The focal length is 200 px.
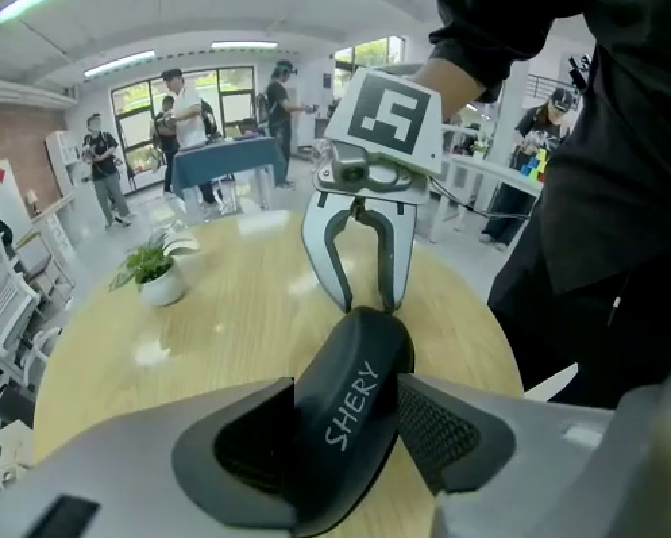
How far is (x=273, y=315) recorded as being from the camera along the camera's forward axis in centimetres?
21.2

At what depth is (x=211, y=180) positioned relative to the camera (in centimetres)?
142.7

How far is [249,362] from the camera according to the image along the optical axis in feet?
0.550

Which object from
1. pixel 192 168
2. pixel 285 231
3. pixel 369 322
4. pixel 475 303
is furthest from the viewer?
pixel 192 168

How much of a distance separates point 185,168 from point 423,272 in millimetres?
1777

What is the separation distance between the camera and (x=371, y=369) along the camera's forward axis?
11.7 centimetres

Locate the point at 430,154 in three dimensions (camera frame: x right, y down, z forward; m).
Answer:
(0.074, -0.091, 0.140)

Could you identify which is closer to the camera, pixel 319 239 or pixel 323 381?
pixel 323 381

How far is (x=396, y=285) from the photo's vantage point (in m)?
0.179

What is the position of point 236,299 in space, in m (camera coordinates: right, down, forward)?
(-0.117, 0.035, 0.228)

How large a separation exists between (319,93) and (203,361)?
20.329 feet

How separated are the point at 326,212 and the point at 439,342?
16.6 cm

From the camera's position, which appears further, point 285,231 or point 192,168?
point 192,168

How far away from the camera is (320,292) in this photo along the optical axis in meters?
0.240

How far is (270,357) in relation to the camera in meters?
0.173

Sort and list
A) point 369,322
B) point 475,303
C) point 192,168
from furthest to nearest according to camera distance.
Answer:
point 192,168 > point 475,303 > point 369,322

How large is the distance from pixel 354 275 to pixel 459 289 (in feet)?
0.471

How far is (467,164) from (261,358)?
1660 millimetres

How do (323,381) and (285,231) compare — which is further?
(285,231)

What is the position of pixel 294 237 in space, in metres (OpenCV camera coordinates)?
(-0.069, -0.054, 0.342)

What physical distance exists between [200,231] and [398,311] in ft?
1.259

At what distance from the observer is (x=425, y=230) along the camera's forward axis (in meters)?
2.005

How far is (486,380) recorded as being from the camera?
0.479 feet
